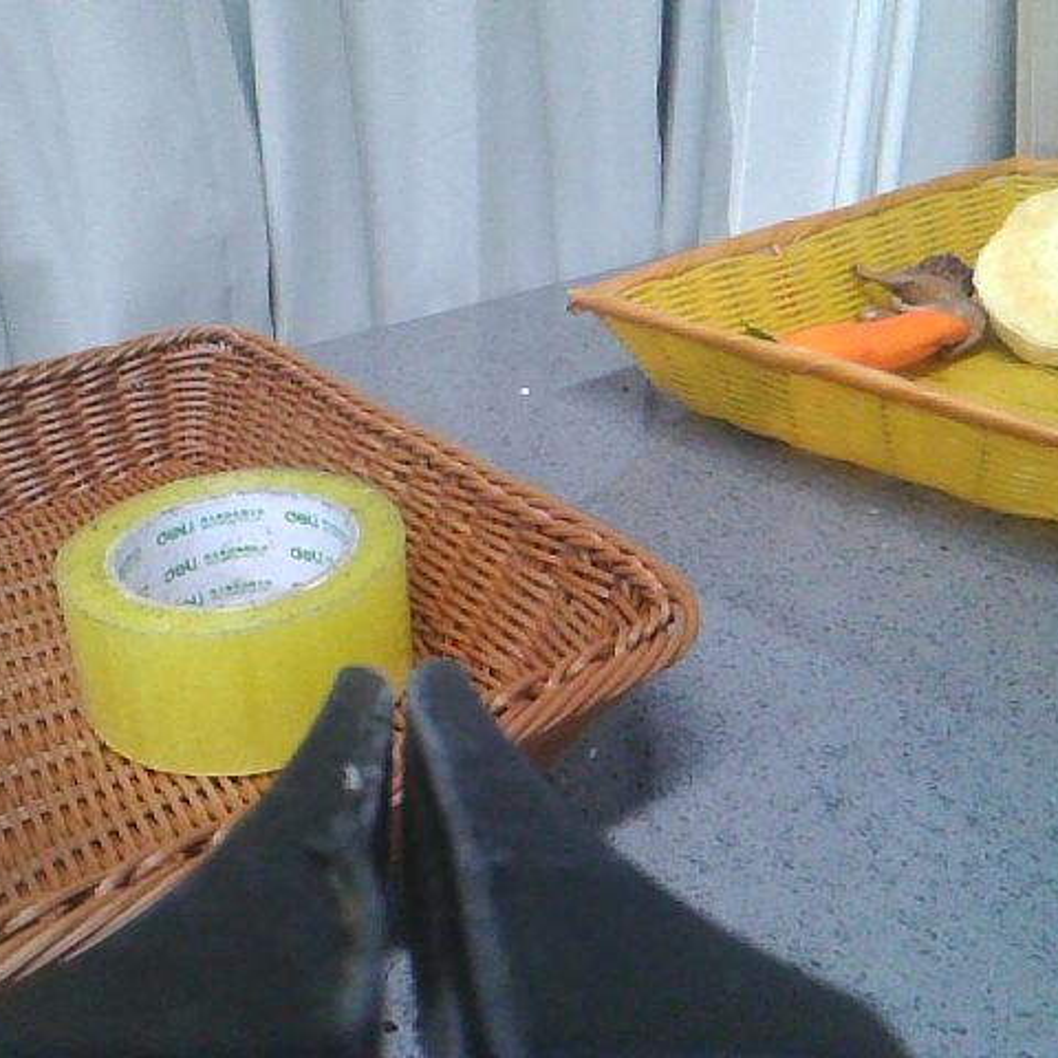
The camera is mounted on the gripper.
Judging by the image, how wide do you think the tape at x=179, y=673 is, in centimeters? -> 10.0 centimeters
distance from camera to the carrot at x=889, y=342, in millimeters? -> 537 millimeters
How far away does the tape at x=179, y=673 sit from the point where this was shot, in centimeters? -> 29.9 centimeters
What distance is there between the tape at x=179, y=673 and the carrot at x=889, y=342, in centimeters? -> 40.4 centimeters
